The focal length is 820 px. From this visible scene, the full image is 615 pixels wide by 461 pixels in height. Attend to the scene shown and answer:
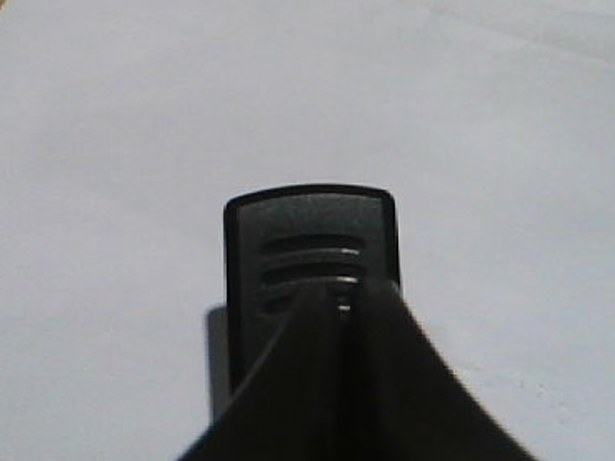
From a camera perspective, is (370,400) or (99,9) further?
(99,9)

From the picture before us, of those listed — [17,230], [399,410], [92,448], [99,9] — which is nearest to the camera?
[399,410]

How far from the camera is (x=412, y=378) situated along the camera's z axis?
0.09 meters

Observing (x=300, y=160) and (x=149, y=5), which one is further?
(x=149, y=5)

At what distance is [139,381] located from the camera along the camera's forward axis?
0.24 meters

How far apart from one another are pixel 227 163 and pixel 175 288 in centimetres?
4.3

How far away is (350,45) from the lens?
0.922ft

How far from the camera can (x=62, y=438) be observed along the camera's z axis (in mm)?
232

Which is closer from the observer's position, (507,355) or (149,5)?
(507,355)

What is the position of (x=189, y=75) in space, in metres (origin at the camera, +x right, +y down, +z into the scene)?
(-0.041, -0.053, 0.278)

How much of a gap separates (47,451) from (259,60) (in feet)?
0.45

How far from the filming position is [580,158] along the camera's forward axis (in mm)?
259

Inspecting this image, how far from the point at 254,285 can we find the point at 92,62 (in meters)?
0.15

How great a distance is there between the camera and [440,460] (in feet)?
0.24

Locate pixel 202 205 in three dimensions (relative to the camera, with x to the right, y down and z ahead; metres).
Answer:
(-0.033, -0.008, 0.257)

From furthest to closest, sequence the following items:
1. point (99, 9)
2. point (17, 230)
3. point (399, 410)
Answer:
point (99, 9) > point (17, 230) > point (399, 410)

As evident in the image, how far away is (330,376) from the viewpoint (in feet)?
0.30

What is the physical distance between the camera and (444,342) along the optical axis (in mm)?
237

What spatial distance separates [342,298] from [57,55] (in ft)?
0.68

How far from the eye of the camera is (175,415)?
234 millimetres

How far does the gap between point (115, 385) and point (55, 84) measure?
0.11m

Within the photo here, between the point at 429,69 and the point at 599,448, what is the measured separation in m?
0.13

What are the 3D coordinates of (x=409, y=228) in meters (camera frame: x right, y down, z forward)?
(0.031, 0.000, 0.251)
